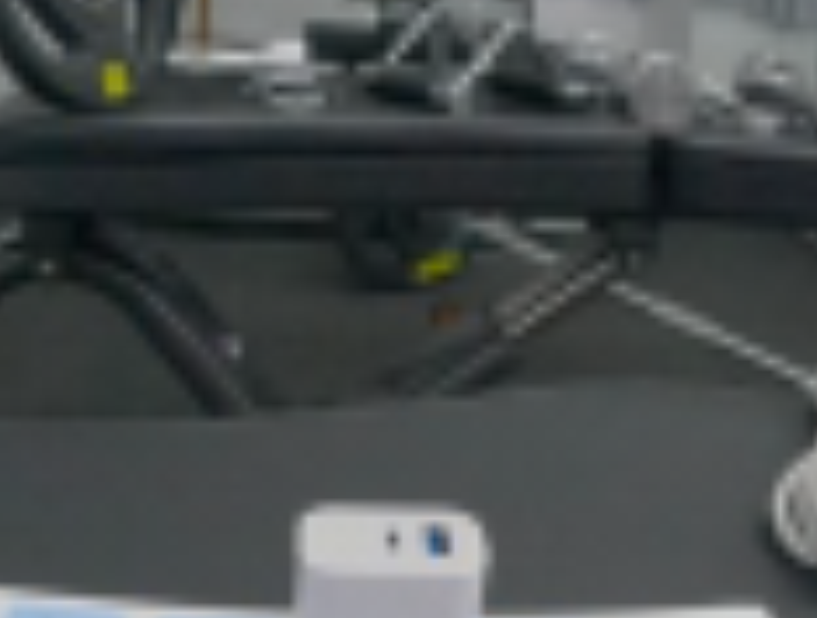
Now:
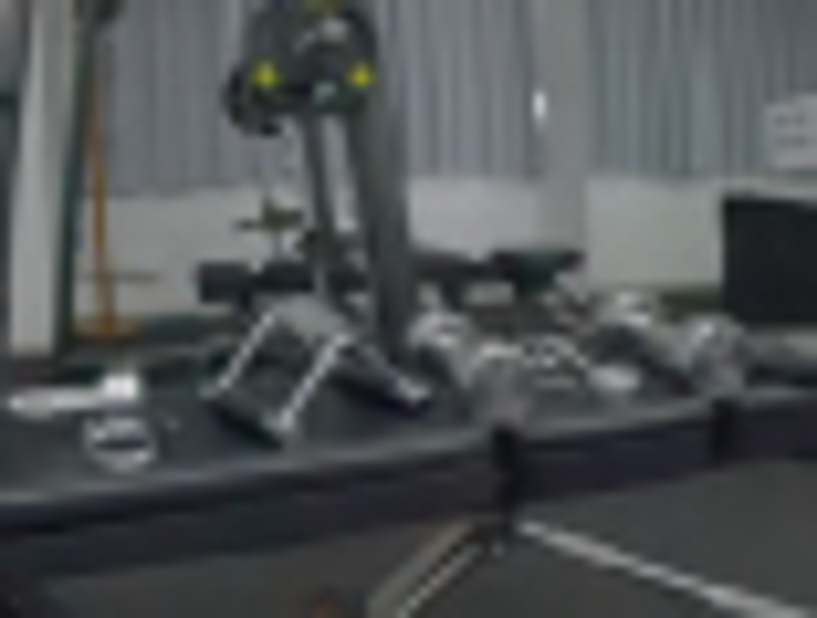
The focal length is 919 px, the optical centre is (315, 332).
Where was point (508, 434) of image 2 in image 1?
[664, 140]
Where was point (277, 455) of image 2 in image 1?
[446, 117]
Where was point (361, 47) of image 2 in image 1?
out of view
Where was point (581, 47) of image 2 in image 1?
out of view
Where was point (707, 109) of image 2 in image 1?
out of view
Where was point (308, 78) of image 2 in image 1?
out of view
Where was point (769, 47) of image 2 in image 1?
out of view
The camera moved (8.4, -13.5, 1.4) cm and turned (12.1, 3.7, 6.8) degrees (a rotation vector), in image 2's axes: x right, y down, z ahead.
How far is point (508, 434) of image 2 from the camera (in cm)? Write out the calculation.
Same point in image 1: (664, 140)
Lens distortion: too large to triangulate
Depth ≈ 84.5 cm
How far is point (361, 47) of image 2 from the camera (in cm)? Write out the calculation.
Same point in image 1: out of view, so can't triangulate
Depth ≈ 205.5 cm
